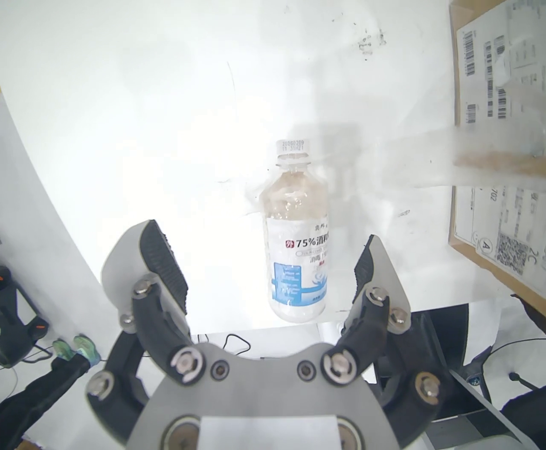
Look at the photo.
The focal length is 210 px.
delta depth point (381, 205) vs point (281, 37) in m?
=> 0.049 meters.
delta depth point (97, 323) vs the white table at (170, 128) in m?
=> 1.010 meters.
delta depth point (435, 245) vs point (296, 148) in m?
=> 0.065 meters.
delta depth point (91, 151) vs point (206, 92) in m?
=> 0.033 meters.
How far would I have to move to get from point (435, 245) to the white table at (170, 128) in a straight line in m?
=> 0.330 meters.
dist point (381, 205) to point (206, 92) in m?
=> 0.218 meters.
